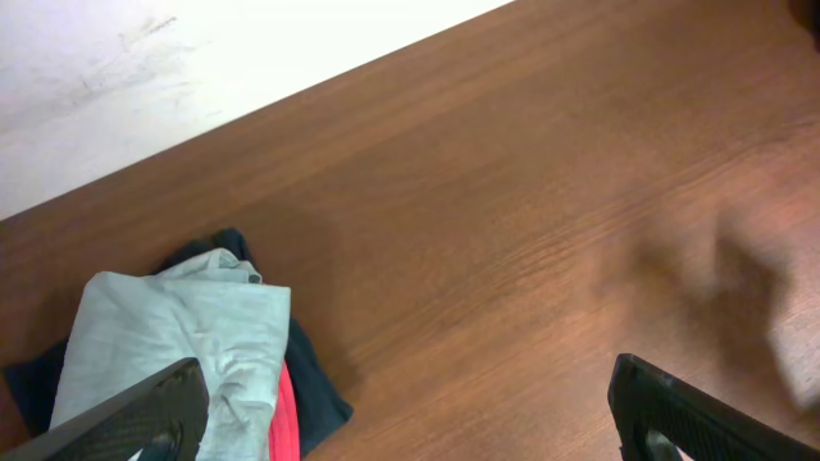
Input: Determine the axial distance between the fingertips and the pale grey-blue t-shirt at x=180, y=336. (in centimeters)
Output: 21.5 cm
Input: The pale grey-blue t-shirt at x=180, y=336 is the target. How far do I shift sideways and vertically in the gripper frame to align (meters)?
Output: left: 0.204 m, down: 0.171 m
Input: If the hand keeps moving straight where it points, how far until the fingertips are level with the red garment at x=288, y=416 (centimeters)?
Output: 20.3 cm
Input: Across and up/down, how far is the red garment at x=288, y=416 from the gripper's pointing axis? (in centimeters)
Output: left: 11.5 cm, down: 25.7 cm
